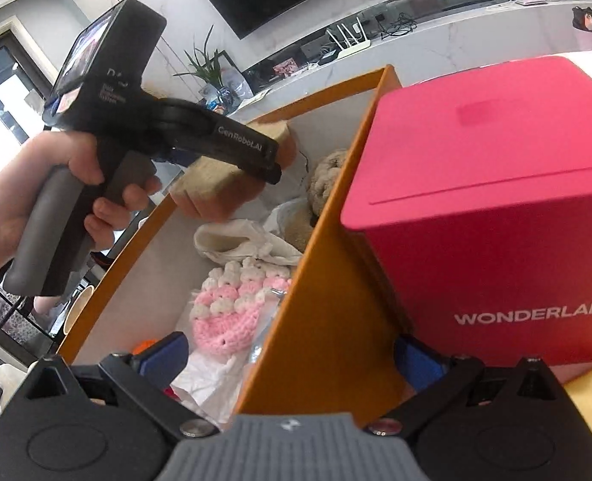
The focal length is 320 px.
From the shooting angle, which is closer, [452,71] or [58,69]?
[452,71]

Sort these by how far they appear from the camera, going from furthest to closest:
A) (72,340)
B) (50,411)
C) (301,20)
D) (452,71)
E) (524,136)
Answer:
(301,20), (452,71), (72,340), (524,136), (50,411)

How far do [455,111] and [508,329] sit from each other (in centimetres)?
9.4

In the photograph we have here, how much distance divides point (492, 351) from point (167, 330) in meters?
0.25

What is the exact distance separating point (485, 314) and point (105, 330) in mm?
250

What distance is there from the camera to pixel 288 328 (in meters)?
0.09

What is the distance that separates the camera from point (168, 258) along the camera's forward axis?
0.881 ft

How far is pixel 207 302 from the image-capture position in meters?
0.24

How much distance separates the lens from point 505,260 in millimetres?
83

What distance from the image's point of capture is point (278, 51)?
173.9 centimetres

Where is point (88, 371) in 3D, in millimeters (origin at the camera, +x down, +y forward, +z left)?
(37, 73, 61)

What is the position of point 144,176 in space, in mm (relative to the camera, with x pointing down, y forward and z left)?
(-43, 190, 98)

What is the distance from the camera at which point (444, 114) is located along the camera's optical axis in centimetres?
11.6

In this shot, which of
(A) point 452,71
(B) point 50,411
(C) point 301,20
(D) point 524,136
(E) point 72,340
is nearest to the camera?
(B) point 50,411

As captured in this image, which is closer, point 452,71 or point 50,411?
point 50,411

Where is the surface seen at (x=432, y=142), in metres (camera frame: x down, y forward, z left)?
(-0.036, 0.106, -0.049)

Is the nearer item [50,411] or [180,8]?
[50,411]

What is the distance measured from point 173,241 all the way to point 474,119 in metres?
0.25

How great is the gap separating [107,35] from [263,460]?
214 mm

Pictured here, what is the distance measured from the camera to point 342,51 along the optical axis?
1.51 metres

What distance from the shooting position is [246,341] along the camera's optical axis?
7.99 inches

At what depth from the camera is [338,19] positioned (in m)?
1.48

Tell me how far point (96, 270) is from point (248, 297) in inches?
68.50
